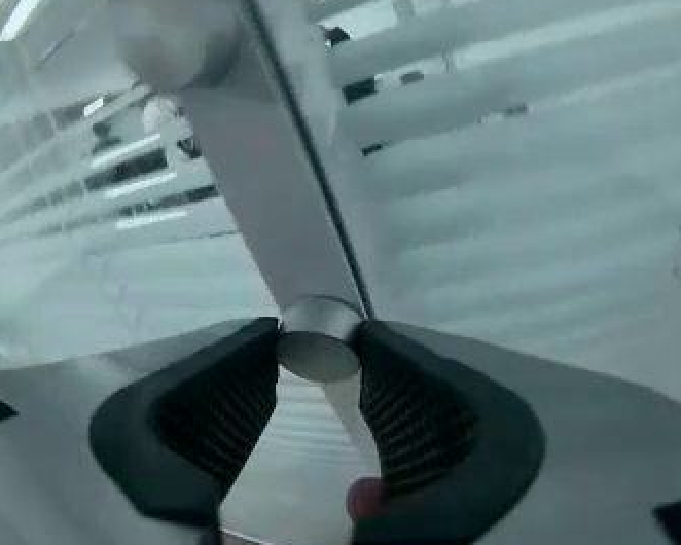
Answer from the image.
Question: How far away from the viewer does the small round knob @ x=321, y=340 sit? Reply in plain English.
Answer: The small round knob @ x=321, y=340 has a depth from the camera of 4.5 inches.

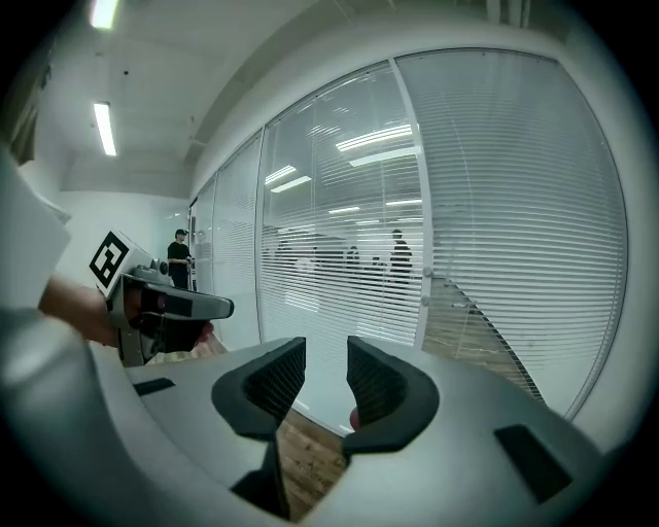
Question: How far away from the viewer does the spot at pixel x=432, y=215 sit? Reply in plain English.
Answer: The spot at pixel x=432, y=215 has a depth from the camera of 20.5 inches.

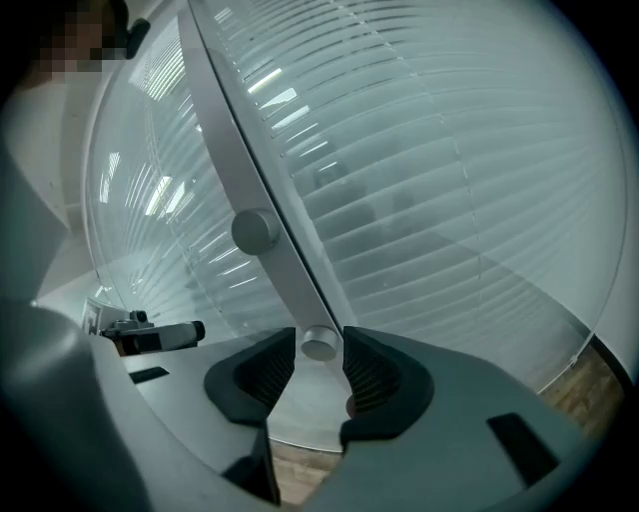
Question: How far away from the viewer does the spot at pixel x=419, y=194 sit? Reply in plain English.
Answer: The spot at pixel x=419, y=194 has a depth from the camera of 3.6 inches.

